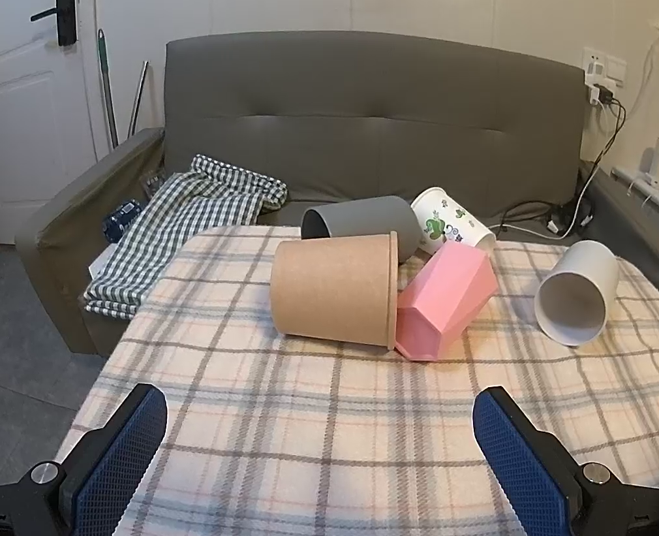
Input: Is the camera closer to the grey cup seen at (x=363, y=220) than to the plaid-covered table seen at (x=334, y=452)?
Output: No.
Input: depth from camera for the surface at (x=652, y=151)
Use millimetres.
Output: 990
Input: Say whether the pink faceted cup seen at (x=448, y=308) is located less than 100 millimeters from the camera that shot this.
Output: No.
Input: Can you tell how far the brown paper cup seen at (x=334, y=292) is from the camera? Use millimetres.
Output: 269
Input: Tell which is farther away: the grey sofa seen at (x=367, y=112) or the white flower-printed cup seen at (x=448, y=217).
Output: grey sofa
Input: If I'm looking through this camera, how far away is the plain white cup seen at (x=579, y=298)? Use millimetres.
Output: 318
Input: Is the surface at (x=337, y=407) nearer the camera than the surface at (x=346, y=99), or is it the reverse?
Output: surface at (x=337, y=407)
